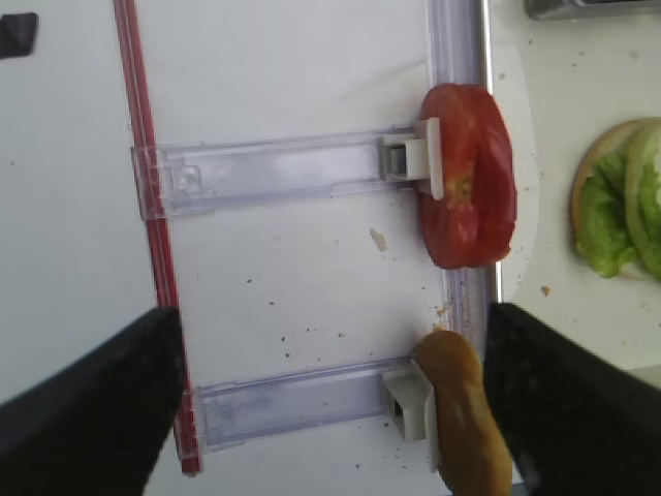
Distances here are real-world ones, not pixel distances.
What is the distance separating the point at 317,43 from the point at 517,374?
222 millimetres

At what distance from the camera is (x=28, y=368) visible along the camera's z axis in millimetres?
278

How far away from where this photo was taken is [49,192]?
10.50 inches

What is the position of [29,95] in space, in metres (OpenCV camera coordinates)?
(-0.154, -0.065, 0.260)

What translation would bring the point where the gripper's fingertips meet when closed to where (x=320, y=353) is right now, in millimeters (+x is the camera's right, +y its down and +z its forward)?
(-8, 49, 180)

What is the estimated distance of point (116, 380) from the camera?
0.09 meters

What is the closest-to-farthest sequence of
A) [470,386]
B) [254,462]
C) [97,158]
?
[470,386] → [97,158] → [254,462]

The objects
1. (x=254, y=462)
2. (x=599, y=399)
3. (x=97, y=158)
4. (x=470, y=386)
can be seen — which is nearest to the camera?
(x=599, y=399)

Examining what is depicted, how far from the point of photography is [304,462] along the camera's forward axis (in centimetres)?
31.0

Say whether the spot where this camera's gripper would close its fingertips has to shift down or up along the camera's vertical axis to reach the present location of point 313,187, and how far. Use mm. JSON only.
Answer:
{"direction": "up", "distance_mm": 48}

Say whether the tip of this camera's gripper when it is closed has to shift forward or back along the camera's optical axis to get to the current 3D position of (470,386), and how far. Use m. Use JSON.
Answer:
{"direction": "forward", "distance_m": 0.111}

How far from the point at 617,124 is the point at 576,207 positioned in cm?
5.7

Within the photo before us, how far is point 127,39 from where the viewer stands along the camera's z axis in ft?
0.86

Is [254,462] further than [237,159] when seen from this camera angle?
Yes

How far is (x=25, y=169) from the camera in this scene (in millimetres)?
264

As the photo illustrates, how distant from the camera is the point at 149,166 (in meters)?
0.27

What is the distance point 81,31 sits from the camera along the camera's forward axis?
260mm

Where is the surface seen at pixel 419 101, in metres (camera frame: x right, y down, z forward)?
(0.050, -0.070, 0.289)

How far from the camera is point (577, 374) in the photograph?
0.275 feet

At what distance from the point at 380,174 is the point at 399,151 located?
0.098 feet

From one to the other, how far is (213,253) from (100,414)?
20.6 cm

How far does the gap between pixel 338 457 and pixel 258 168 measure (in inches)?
7.18

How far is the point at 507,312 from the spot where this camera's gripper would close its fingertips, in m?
0.04

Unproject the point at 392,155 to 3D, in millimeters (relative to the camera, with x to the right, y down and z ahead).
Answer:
(33, -37, 271)

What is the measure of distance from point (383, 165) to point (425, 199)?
0.03m

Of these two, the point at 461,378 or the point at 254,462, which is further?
the point at 254,462
